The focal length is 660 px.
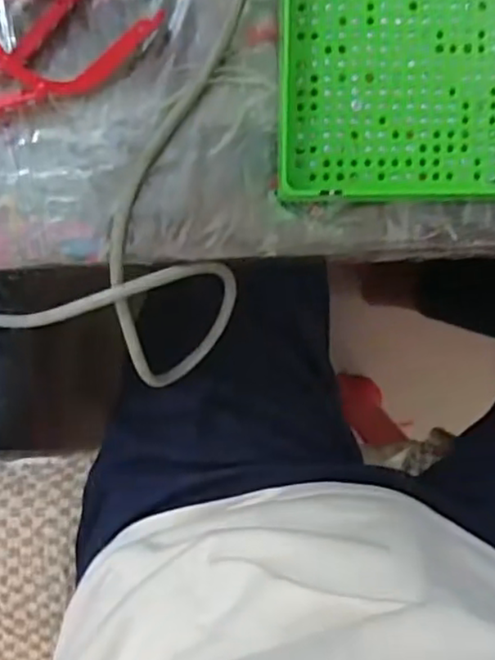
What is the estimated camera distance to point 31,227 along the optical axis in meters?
0.34

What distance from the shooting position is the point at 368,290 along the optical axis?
97.1 cm

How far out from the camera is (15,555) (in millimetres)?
491

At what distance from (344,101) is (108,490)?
306 mm

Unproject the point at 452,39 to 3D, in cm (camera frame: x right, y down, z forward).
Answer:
(10.1, -14.5, 34.6)

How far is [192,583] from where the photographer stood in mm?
361

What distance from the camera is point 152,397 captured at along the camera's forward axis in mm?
464

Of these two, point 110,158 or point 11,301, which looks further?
point 11,301

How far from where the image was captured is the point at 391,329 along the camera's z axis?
3.561 feet

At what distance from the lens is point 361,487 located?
1.493 feet

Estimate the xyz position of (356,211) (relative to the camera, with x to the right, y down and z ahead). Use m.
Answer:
(0.057, -0.062, 0.358)

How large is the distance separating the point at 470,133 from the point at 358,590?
0.24m

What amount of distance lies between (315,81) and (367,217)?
0.07m

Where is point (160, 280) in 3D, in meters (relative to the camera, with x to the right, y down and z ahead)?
(-0.048, -0.027, 0.359)

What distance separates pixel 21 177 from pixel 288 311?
231 millimetres

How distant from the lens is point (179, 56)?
344 mm

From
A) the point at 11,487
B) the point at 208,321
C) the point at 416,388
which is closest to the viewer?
the point at 208,321

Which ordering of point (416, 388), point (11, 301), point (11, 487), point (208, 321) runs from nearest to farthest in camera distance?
point (208, 321)
point (11, 487)
point (11, 301)
point (416, 388)

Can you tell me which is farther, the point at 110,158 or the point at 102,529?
the point at 102,529

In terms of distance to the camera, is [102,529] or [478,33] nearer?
[478,33]

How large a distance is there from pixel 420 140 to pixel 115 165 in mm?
157

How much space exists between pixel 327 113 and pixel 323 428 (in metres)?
0.23

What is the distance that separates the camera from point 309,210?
35.6 centimetres
